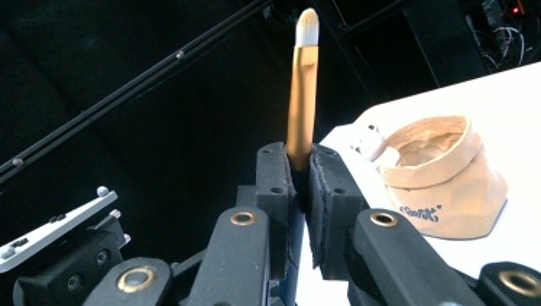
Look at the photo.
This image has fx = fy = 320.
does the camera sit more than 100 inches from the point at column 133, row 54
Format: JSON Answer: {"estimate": false}
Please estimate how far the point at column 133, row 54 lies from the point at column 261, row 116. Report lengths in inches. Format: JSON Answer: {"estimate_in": 20.9}
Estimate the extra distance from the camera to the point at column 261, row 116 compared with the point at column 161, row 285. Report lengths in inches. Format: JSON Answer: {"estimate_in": 50.2}
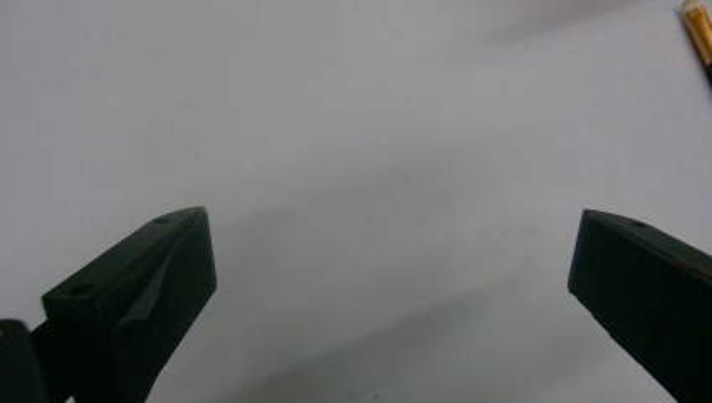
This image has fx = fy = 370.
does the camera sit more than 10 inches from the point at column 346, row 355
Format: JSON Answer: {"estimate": false}
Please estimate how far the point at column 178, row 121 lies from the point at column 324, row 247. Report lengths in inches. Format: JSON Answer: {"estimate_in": 3.3}
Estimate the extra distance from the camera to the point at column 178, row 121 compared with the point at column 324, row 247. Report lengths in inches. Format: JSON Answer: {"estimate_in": 0.9}
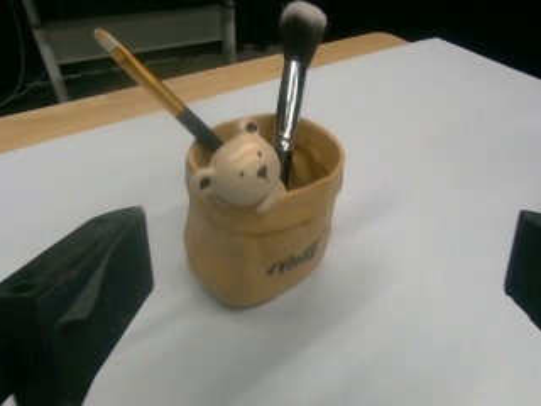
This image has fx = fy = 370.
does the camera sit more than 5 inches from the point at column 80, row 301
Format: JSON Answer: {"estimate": false}
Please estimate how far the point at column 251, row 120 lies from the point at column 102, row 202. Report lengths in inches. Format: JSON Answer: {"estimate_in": 6.4}
